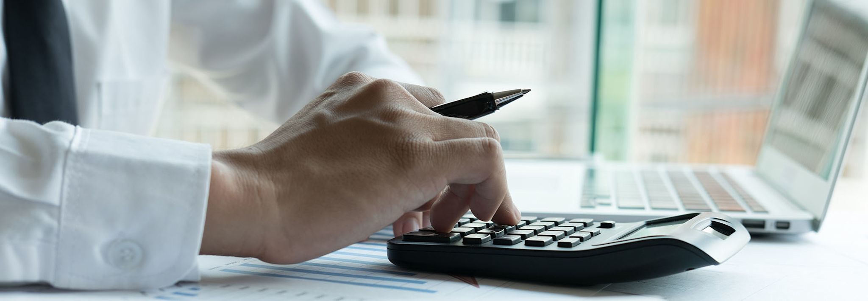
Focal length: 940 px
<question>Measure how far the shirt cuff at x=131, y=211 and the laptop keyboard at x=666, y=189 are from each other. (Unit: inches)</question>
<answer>Close to 17.5 in.</answer>
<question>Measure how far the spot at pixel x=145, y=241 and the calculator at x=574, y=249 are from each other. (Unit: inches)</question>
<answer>Close to 7.8 in.</answer>
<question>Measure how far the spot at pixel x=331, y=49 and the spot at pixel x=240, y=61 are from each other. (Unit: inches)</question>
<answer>Close to 4.2 in.</answer>
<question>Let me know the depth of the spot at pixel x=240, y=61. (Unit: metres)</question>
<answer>Somewhere near 0.970 m.</answer>
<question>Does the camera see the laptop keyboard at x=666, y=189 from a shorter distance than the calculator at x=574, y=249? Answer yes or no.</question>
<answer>No.</answer>
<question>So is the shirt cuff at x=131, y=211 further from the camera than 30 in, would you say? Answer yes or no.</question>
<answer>No.</answer>
